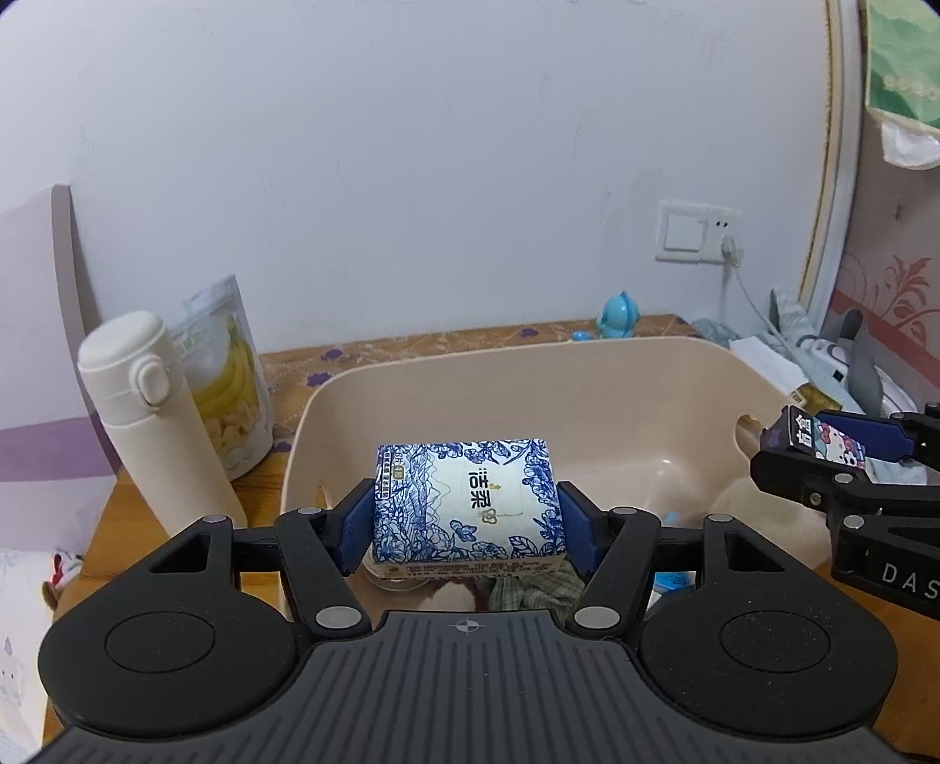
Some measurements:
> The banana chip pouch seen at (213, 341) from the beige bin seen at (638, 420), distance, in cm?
Somewhere around 34.9 cm.
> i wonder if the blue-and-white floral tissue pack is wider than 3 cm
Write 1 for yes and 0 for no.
1
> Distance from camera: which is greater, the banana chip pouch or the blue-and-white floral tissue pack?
The banana chip pouch.
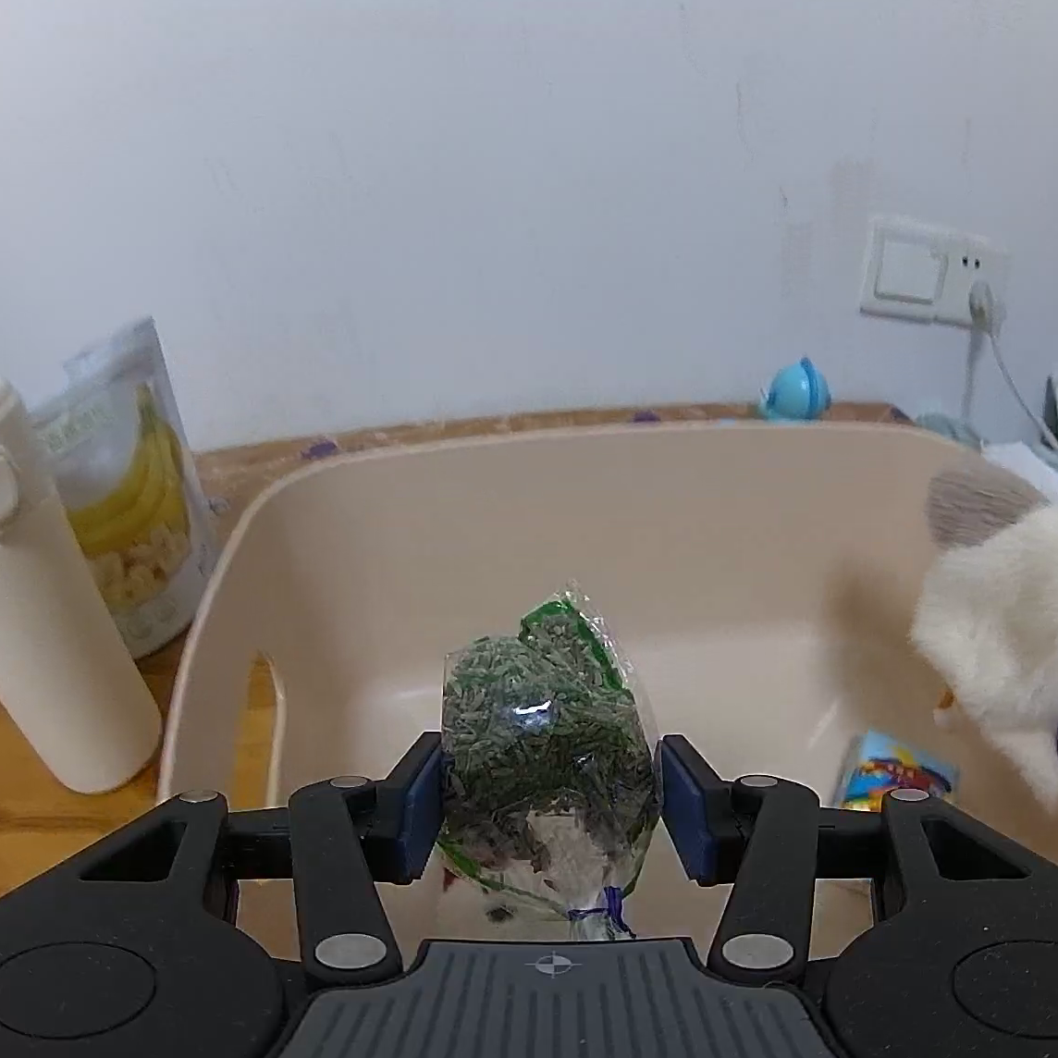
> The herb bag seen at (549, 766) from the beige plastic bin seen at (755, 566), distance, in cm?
Somewhere around 20.1 cm.
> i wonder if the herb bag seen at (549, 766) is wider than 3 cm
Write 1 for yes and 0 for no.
1
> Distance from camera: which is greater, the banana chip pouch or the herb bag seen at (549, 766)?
The banana chip pouch.
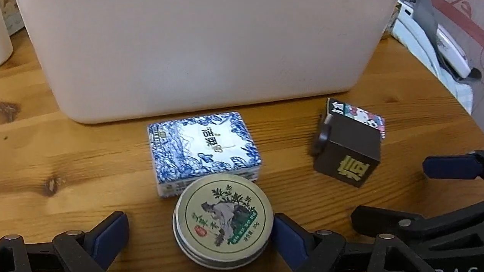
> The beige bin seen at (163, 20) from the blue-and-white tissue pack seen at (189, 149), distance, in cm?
Somewhere around 7.6 cm.
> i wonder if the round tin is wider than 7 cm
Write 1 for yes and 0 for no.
0
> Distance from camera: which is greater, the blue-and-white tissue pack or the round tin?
The blue-and-white tissue pack.
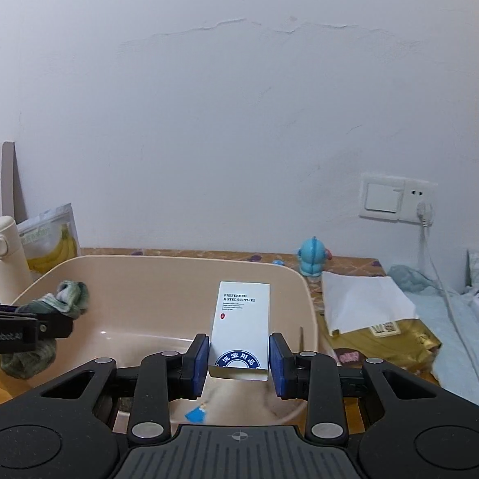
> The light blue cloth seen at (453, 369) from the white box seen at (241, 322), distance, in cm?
Somewhere around 33.9 cm.
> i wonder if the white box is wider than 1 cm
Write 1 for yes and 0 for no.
1
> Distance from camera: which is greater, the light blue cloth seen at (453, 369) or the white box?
The light blue cloth.
